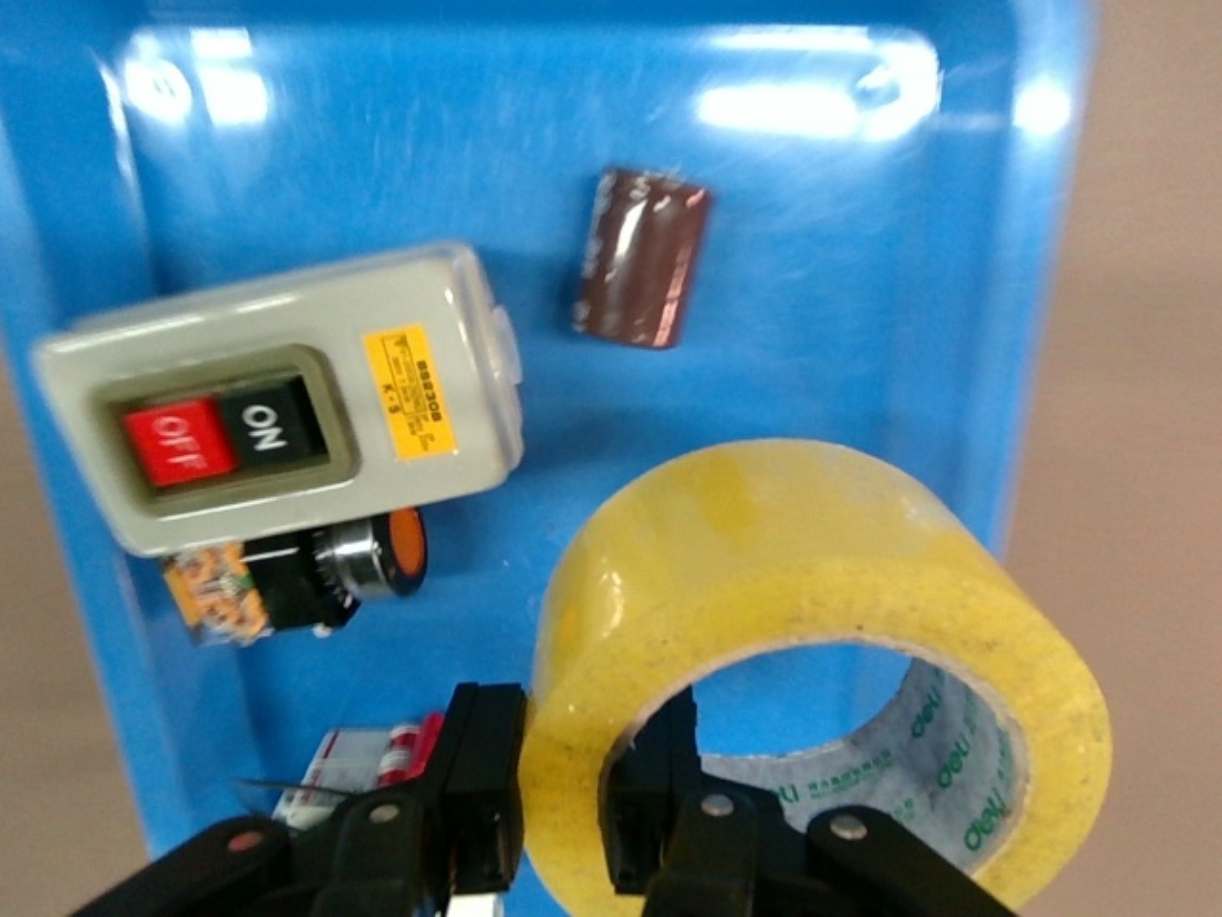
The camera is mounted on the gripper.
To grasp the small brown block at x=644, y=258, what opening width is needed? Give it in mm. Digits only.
28
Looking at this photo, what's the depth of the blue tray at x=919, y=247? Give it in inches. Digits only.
8.2
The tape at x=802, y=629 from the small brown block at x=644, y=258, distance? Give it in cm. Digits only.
11.0
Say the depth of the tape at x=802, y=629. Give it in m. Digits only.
0.111
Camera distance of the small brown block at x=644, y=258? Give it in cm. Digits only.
18.7
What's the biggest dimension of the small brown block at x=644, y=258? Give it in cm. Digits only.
4.2
